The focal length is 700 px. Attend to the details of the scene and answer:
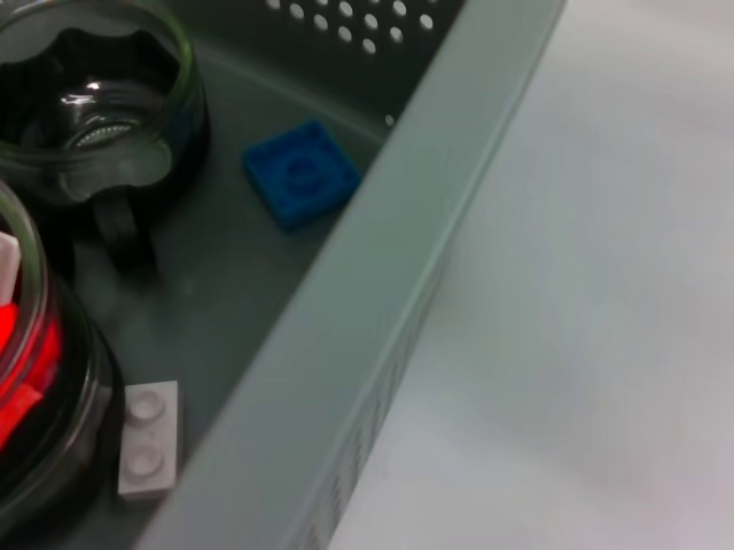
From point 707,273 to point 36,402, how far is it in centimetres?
21.4

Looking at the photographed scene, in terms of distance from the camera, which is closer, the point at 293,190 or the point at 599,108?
the point at 293,190

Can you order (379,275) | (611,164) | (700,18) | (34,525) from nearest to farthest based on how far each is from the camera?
(379,275)
(34,525)
(611,164)
(700,18)

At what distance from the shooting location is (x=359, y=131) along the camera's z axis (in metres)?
0.27

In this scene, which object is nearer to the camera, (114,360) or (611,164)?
(114,360)

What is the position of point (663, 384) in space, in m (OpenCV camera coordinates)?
(0.097, 0.033, 0.225)

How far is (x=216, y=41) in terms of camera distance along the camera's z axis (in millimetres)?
275

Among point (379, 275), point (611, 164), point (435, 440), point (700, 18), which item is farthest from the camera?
point (700, 18)

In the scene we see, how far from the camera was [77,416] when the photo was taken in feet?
0.55

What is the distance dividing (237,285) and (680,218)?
16.1 cm

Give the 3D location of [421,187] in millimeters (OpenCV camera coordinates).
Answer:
(6, -9, 69)

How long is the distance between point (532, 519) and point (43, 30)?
220mm

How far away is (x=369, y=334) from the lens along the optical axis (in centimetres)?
6.2

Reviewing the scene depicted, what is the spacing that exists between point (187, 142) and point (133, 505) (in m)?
0.11

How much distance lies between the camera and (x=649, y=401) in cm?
22.3

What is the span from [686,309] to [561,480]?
0.08 metres

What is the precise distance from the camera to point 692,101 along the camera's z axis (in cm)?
28.3

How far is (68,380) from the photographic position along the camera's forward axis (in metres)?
0.17

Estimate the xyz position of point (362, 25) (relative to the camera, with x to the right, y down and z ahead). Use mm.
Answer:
(1, -86, 236)

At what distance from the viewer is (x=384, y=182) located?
2.70 inches

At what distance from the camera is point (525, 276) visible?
0.796ft

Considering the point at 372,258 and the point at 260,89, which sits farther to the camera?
the point at 260,89

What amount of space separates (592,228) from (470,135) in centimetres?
19.4
